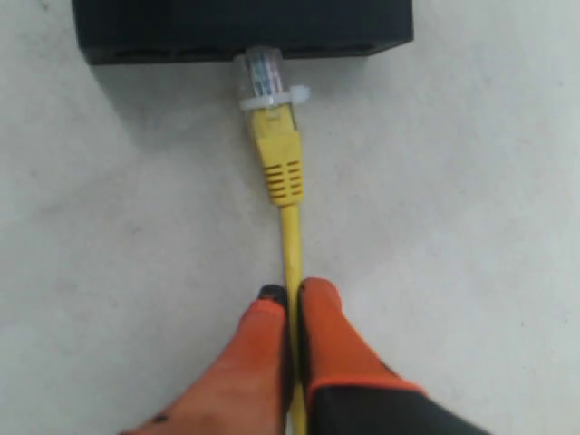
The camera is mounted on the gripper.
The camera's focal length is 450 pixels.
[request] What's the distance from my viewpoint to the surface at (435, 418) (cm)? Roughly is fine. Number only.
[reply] 6
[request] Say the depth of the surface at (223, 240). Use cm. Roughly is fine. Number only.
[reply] 13
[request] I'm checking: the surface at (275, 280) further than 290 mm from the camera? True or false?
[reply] False.
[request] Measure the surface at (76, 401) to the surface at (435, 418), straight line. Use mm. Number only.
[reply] 104
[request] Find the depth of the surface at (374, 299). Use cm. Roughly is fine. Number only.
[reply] 16
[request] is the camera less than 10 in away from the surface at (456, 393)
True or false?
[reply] True.
